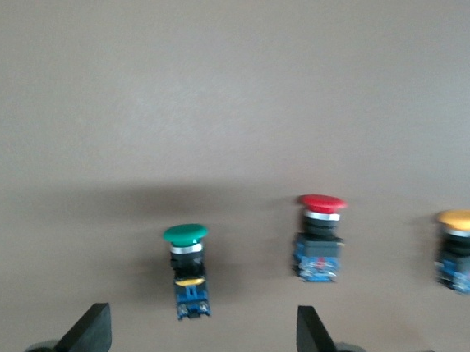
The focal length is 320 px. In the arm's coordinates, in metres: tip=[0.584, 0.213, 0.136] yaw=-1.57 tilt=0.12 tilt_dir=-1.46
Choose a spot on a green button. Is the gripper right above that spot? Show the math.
Green button: at (186, 267)
Spot straight below the gripper: (198, 253)
Gap right in the image ≈ -0.010 m
Gap up in the image ≈ -0.013 m
Image right, in the arm's axes = (cos(yaw), sin(yaw)) = (cos(-1.57), sin(-1.57)) = (0.001, -1.000)
Image up, in the arm's axes = (-sin(yaw), cos(yaw)) = (1.000, 0.001)
Move = gap right × image right + gap up × image up = -0.010 × (0.001, -1.000) + (-0.013) × (1.000, 0.001) = (-0.013, 0.010) m
New position = tip + move = (0.584, 0.213) + (-0.013, 0.010) = (0.571, 0.223) m
Distance to move = √((-0.013)² + 0.010²) = 0.016 m
Lined up (within 0.02 m)? 0.016 < 0.02, so yes
